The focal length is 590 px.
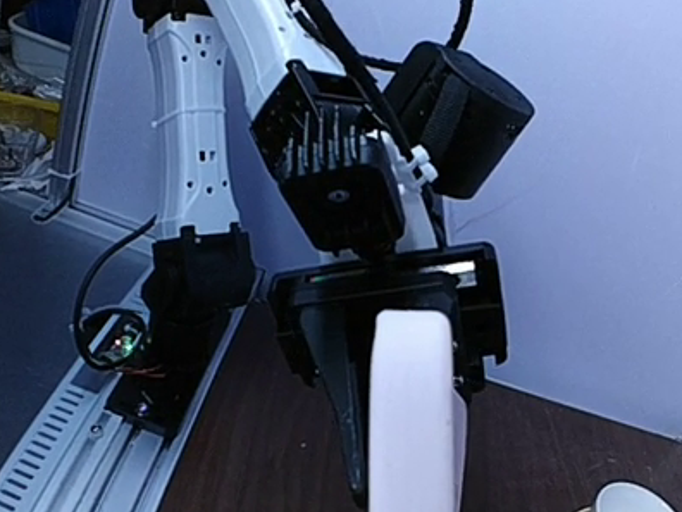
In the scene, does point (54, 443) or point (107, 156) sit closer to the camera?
point (54, 443)

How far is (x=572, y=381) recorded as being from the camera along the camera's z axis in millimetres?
774

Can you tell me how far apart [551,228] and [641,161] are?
0.461ft

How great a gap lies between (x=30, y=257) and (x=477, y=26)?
56.2 centimetres

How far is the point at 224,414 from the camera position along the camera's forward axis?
1.726 ft

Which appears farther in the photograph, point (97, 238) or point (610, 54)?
point (97, 238)

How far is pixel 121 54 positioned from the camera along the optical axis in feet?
2.132

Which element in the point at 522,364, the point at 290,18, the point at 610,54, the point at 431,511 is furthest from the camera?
the point at 522,364

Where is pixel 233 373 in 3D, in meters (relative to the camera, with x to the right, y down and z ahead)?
(-0.111, 0.117, 0.581)

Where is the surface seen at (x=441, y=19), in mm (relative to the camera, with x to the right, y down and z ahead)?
(104, -259, 597)

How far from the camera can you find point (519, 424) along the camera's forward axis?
0.655 metres

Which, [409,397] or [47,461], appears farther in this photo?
[47,461]

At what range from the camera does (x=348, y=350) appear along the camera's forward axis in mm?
221

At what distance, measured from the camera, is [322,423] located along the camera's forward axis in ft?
1.840

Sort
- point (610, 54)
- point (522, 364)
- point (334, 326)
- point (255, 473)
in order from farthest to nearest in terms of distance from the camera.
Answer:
point (522, 364) > point (610, 54) > point (255, 473) > point (334, 326)

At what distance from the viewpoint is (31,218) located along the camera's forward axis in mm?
680

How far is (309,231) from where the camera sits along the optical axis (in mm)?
207

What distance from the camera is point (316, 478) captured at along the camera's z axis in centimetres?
49.5

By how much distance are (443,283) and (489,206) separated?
477mm

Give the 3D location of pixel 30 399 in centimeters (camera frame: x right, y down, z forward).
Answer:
(-27.5, 11.8, 45.3)

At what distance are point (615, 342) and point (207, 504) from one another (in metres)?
0.585

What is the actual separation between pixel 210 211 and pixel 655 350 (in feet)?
2.090

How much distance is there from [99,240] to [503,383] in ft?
1.884
